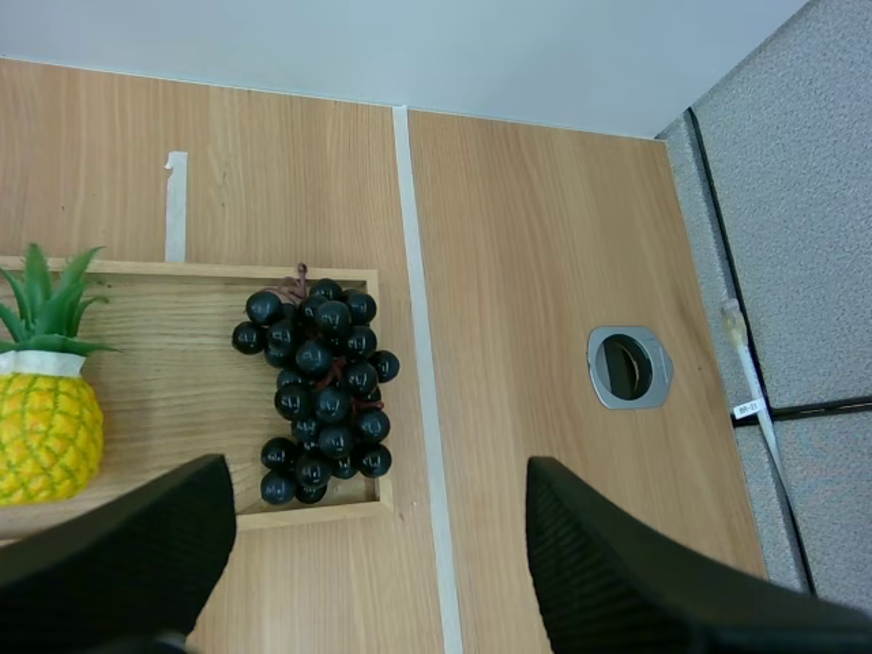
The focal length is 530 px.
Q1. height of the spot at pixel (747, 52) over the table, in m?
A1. It's 0.113 meters up.

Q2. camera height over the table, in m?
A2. It's 0.360 meters up.

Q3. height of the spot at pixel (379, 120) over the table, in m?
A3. It's 0.000 meters up.

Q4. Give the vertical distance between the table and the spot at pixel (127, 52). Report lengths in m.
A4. Its height is 0.019 meters.

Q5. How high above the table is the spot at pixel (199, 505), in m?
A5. It's 0.243 meters up.

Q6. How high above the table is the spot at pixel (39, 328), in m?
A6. Its height is 0.060 meters.

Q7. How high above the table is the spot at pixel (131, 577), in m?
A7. Its height is 0.262 meters.

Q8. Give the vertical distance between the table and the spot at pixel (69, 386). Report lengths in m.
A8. It's 0.054 meters up.

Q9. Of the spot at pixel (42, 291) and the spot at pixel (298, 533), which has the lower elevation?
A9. It's the spot at pixel (298, 533).

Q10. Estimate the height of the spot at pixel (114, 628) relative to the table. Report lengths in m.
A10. Its height is 0.265 meters.

